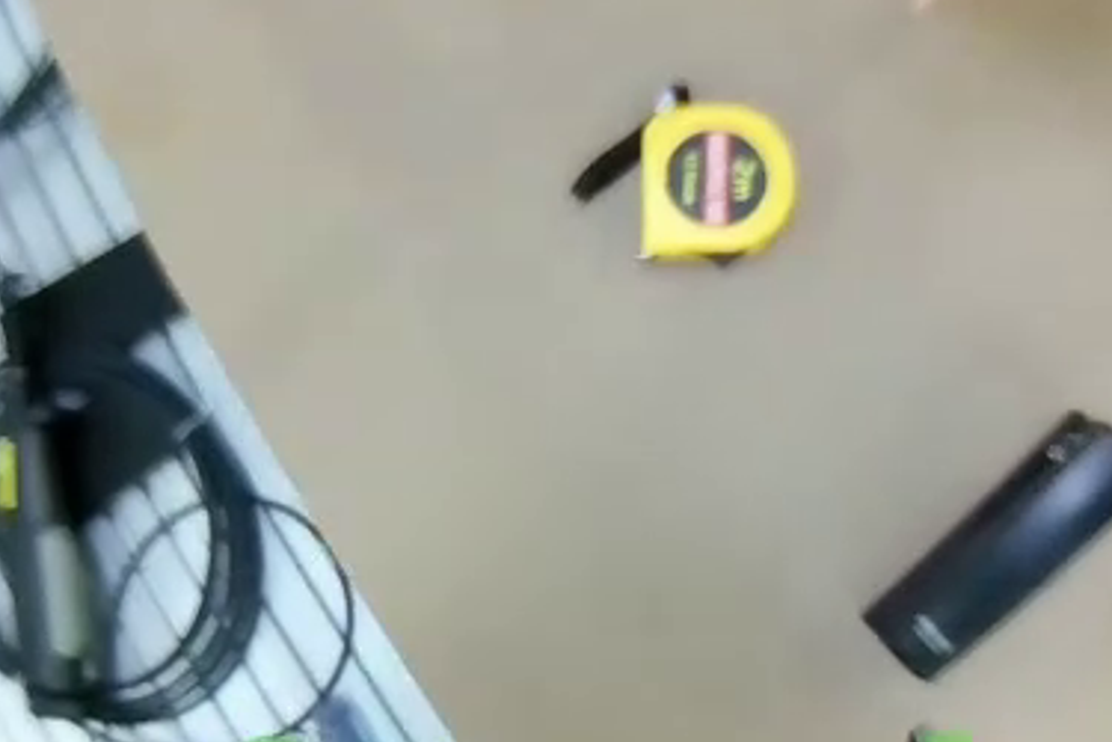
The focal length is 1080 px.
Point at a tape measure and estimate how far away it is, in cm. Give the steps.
Position in the image: (722, 167)
Endpoints: (644, 182), (796, 182)
Span in the image = 796 - 644 = 152 px
Real span ≈ 5.8 cm
Distance = focal length * real span / span in the image = 1080 * 5.8 / 152 = 41.2 cm
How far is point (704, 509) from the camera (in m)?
0.413
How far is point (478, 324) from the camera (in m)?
0.427
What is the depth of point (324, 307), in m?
0.434
